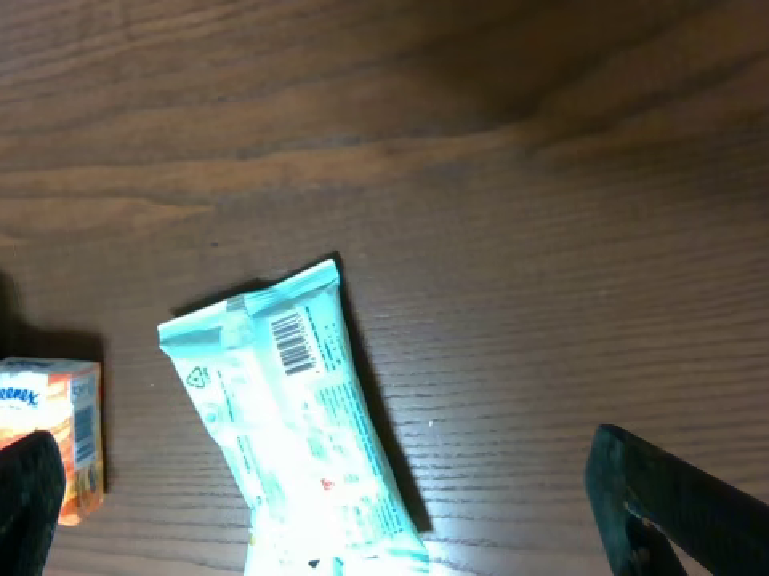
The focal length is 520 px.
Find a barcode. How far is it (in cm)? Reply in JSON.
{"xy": [285, 327], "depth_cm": 21.5}
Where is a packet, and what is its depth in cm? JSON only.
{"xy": [258, 349], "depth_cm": 21.4}
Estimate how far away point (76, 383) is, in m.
0.236
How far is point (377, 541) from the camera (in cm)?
21.1
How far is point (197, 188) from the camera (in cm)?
23.5
